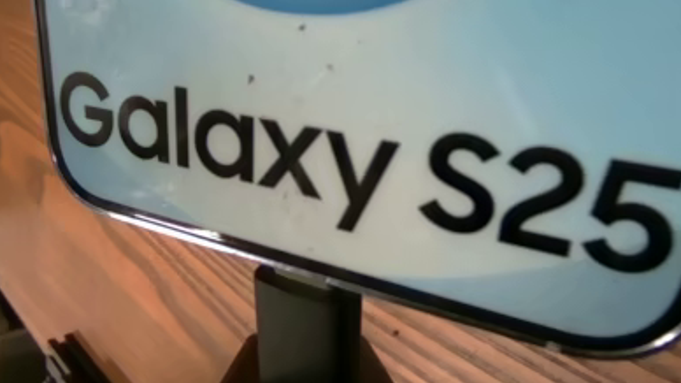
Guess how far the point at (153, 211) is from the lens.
6.5 centimeters

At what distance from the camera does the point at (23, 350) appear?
195.6 centimeters

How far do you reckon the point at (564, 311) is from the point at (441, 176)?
1.5 centimeters

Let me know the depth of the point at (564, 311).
4.8 centimeters

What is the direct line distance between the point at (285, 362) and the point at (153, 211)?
2.6 centimeters

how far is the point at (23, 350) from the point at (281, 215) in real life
226.0 centimeters

